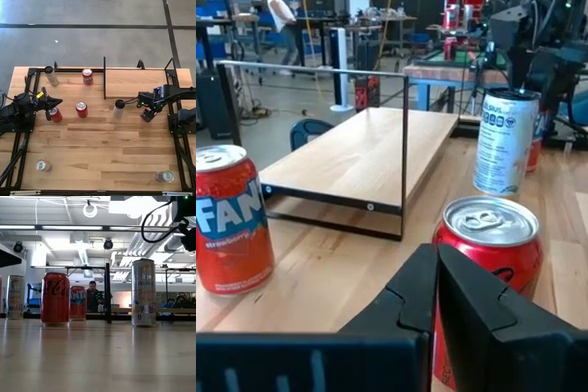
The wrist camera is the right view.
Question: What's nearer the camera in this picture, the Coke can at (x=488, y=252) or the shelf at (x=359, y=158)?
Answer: Coke can

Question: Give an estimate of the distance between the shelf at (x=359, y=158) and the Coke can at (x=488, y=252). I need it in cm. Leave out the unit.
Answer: 34.1

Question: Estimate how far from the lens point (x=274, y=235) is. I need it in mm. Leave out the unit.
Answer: 405

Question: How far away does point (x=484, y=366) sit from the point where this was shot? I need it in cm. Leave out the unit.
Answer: 6.3

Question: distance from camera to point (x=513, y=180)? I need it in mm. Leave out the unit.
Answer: 382

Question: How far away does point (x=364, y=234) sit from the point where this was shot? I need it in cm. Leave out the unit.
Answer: 40.6

